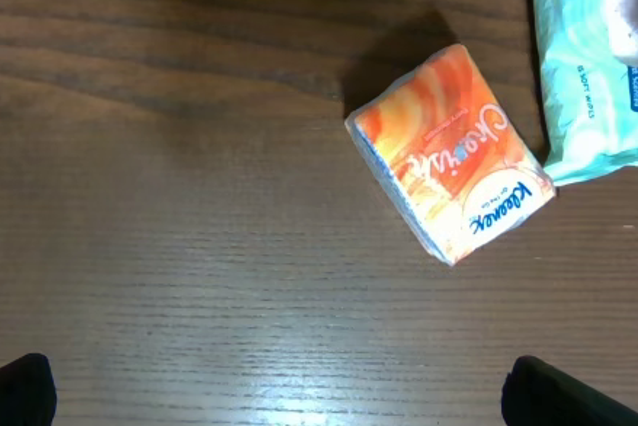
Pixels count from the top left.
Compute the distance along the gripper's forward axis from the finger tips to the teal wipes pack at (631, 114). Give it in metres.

~0.108 metres

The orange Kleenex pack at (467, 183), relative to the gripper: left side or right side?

right

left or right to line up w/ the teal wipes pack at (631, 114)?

right

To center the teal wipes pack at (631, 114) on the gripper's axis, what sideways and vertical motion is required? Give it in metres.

right 0.136 metres; up 0.028 metres

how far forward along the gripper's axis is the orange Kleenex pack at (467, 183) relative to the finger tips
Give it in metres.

~0.098 metres

